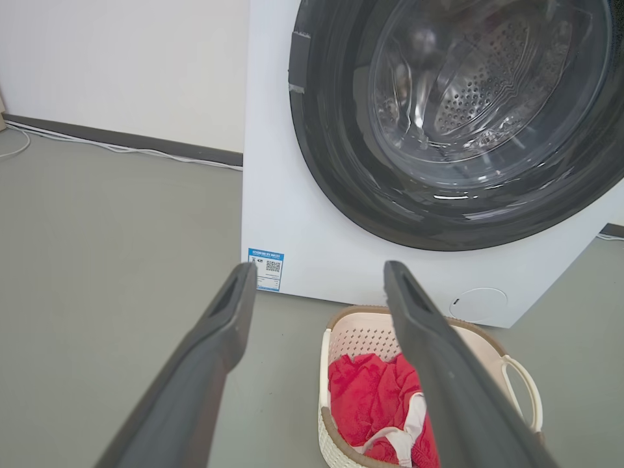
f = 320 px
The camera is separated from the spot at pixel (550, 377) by 26.4 inches.
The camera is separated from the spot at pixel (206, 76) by 41.5 inches.
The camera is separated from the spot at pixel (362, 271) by 26.4 inches.
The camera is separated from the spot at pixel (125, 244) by 31.7 inches.
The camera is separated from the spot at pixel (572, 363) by 28.1 inches.
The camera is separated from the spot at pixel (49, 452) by 17.6 inches.
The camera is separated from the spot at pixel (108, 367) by 22.2 inches.
